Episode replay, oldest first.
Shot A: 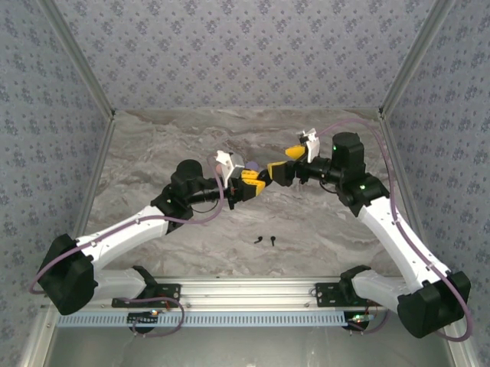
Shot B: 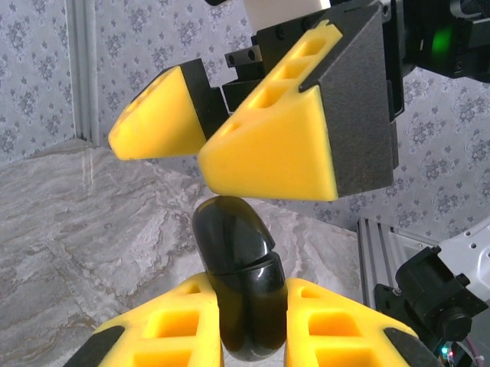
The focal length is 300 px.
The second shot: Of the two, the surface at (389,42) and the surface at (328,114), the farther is the surface at (389,42).
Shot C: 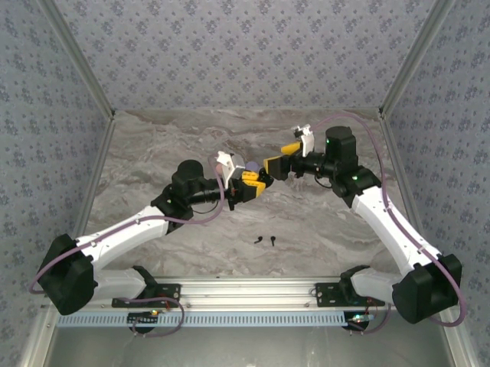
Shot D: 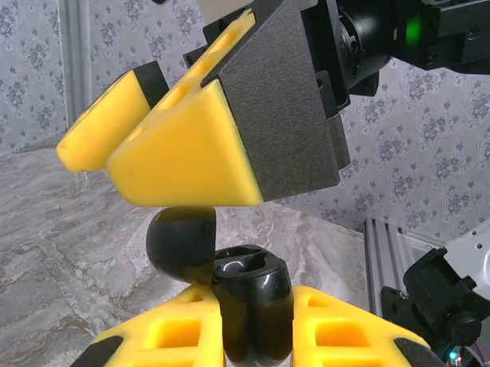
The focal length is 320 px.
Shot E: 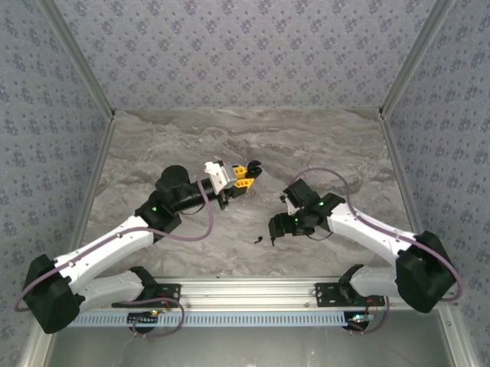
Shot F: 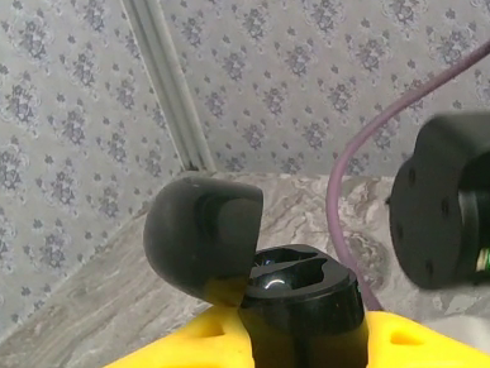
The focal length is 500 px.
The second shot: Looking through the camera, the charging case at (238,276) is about 75 millimeters away.
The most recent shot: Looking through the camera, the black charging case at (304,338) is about 75 millimeters away.
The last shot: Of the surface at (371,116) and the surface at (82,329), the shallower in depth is the surface at (82,329).
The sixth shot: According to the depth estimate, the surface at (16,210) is 669 millimeters from the camera.
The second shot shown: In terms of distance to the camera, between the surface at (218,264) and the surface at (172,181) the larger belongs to the surface at (172,181).
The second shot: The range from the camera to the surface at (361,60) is 86 millimeters.
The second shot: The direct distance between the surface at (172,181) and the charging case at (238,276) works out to 613 millimeters.
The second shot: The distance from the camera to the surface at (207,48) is 632 millimeters.
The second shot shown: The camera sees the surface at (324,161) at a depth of 85 millimeters.
